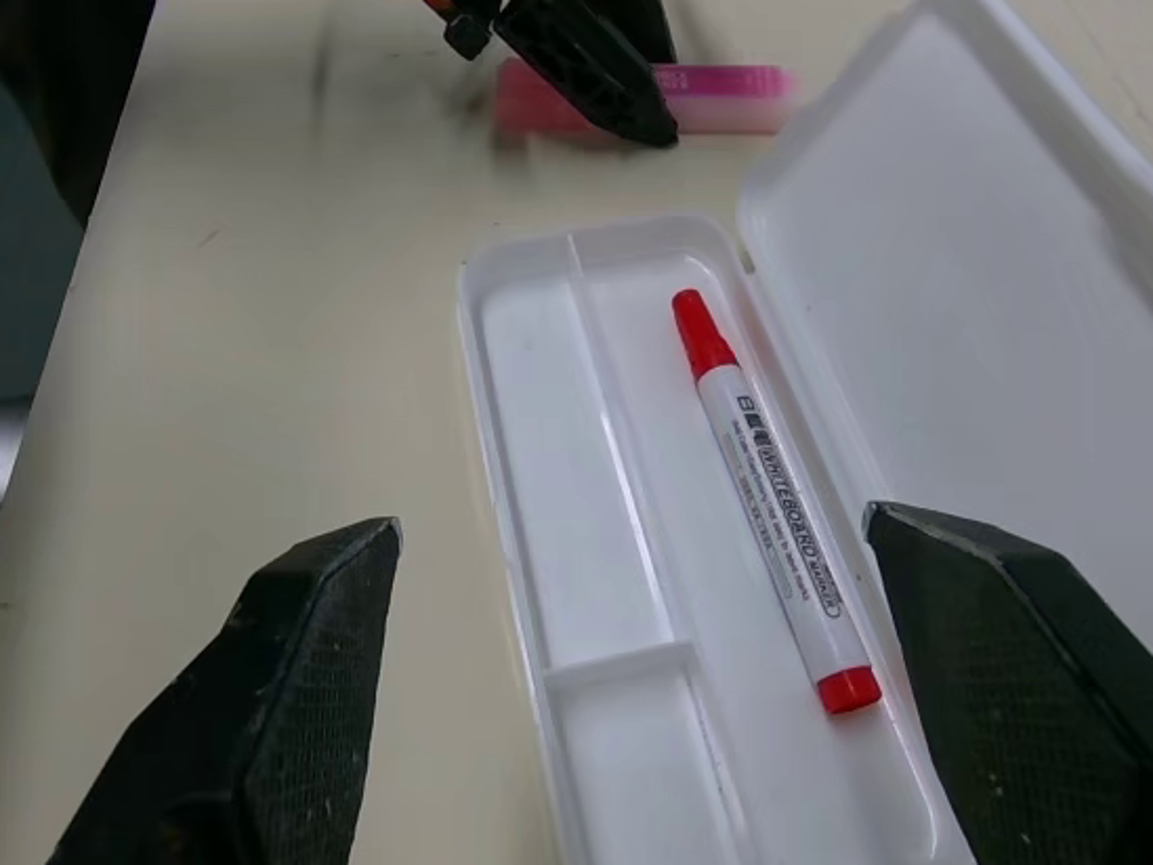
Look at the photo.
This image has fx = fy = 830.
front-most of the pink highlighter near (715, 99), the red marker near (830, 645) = red marker
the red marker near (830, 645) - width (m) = 0.015
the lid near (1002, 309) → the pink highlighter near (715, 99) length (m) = 0.146
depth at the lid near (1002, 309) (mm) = 186
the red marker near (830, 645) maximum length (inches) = 5.0
